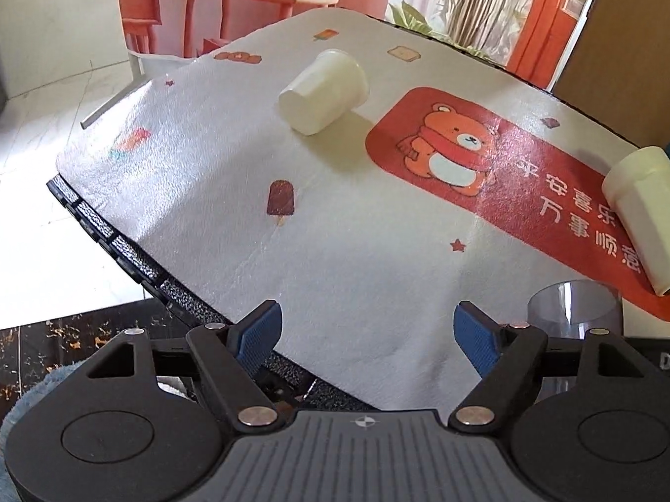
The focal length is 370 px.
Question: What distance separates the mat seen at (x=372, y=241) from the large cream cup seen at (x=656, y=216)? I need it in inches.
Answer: 10.7 in

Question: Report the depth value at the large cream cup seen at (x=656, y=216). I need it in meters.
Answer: 0.268 m

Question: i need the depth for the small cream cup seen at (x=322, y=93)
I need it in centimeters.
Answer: 30.1 cm

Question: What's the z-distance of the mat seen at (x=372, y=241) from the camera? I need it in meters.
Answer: 0.270 m

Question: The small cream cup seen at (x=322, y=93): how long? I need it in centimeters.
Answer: 8.5 cm

